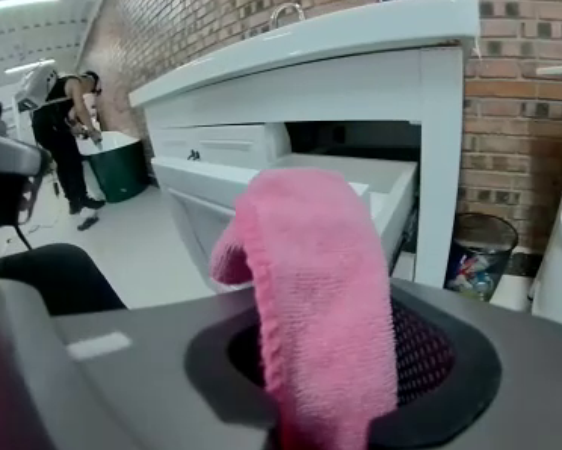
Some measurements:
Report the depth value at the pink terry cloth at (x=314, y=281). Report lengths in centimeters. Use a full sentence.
Seen from the camera, the pink terry cloth at (x=314, y=281) lies at a depth of 7.9 centimeters.
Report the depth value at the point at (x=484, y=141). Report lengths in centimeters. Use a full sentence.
Seen from the camera, the point at (x=484, y=141) lies at a depth of 47.3 centimeters.
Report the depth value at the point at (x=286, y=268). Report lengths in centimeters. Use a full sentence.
Seen from the camera, the point at (x=286, y=268) lies at a depth of 7.7 centimeters.
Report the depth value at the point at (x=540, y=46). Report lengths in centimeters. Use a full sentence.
Seen from the camera, the point at (x=540, y=46) lies at a depth of 21.9 centimeters.
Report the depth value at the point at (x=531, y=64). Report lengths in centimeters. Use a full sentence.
Seen from the camera, the point at (x=531, y=64) lies at a depth of 26.6 centimeters.
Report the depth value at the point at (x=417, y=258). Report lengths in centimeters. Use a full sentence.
Seen from the camera, the point at (x=417, y=258) lies at a depth of 32.8 centimeters.
